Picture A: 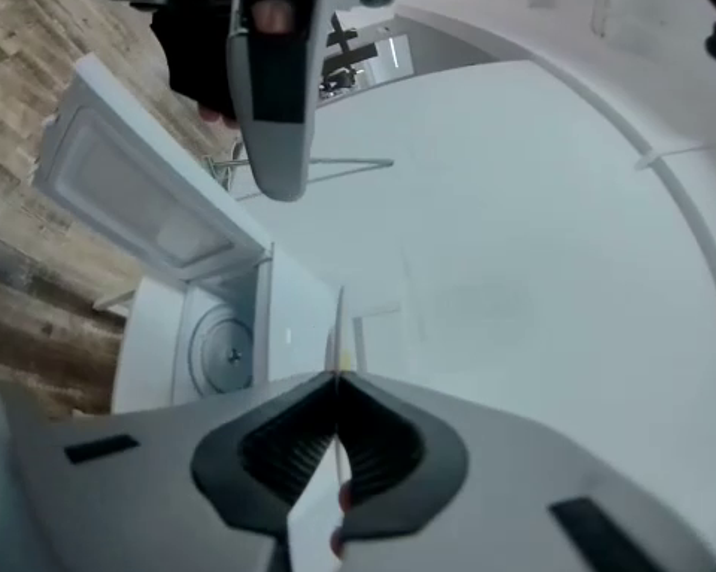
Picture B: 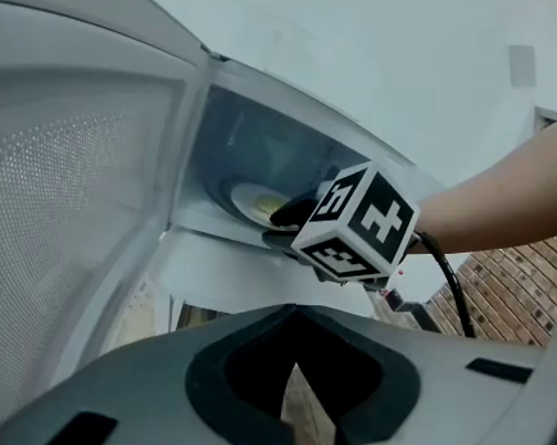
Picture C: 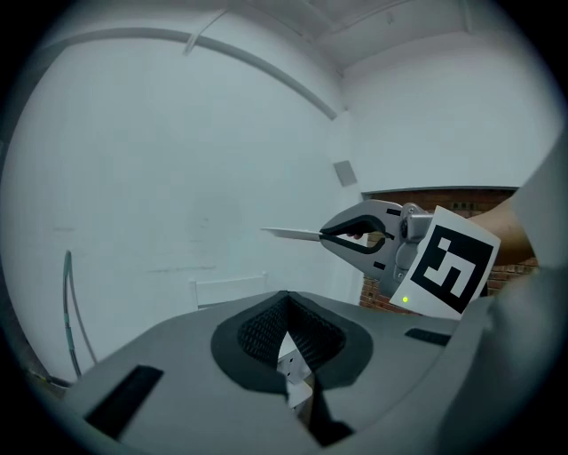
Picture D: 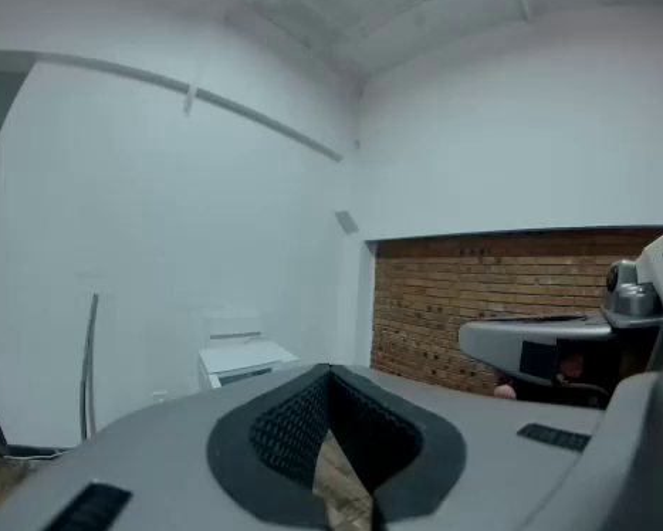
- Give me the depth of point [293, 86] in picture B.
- 19.0 cm
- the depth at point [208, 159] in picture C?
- 47.2 cm
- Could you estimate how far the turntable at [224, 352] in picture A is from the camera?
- 45.1 cm
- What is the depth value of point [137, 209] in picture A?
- 22.2 cm
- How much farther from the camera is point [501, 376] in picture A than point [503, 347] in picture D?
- 38.6 cm
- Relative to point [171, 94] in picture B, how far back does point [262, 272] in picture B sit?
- 17.2 cm
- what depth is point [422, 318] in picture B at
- 94.9 cm
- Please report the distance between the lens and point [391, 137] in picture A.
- 84.6 cm
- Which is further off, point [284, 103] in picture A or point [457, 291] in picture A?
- point [457, 291] in picture A
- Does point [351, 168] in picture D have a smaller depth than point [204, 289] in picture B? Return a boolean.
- false
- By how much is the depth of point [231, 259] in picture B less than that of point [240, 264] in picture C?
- 29.5 cm
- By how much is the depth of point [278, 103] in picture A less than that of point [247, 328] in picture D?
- 113.5 cm
